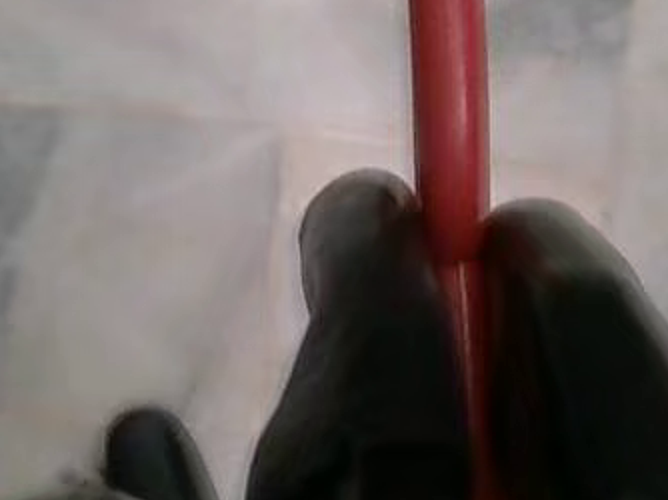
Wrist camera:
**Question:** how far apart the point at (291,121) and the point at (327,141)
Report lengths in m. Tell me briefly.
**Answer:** Around 0.033m, point to point.

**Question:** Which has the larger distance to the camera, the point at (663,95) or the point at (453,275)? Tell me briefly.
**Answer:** It would be the point at (663,95).

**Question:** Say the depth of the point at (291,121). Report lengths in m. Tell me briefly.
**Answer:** Its depth is about 0.651m.

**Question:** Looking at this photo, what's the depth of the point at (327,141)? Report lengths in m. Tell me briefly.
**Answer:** The depth is 0.653m.

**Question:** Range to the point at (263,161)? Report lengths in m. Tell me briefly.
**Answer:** The camera is 0.647m from the point at (263,161).

